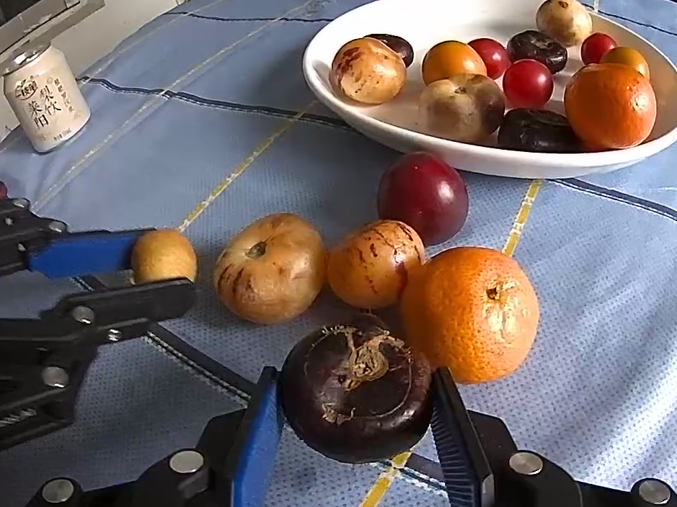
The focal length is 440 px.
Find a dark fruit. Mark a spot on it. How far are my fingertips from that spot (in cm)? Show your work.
Where the fingertips would meet: pixel (362, 389), depth ≈ 12.9 cm
Dark fruit: pixel (357, 396), depth ≈ 10.6 cm
Ahead = object depth − fingertip depth = 10.6 − 12.9 = -2.3 cm
Right of the fingertips ≈ -0.1 cm
Down from the fingertips ≈ -0.5 cm
Straight-line distance = √(ahead² + right² + down²) = √((-2.3)² + (-0.1)² + (-0.5)²) = 2.4 cm
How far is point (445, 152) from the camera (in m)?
0.189
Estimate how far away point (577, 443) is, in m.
0.134
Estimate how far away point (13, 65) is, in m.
0.275
